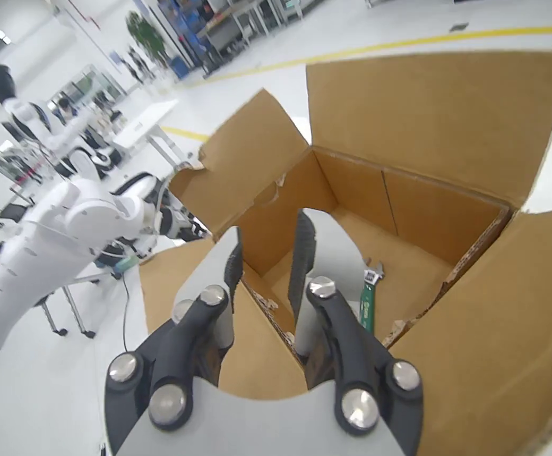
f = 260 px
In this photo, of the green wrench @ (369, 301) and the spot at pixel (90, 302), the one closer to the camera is the green wrench @ (369, 301).
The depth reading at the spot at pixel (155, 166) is 3.16 m.
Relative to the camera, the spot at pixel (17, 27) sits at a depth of 4.97 m.
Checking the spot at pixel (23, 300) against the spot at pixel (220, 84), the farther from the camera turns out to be the spot at pixel (220, 84).
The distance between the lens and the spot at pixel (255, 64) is 3.80 m.
